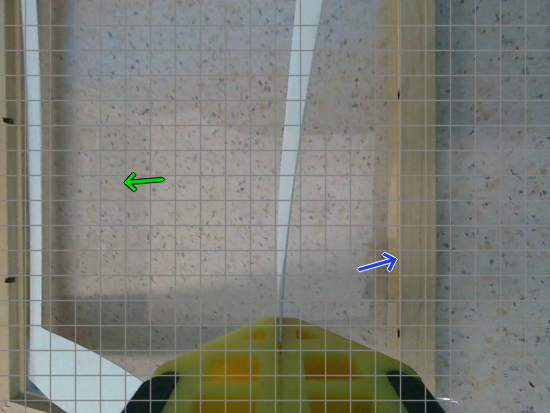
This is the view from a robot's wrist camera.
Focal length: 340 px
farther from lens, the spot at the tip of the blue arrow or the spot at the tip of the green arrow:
spot at the tip of the green arrow
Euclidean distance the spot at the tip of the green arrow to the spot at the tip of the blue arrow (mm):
208
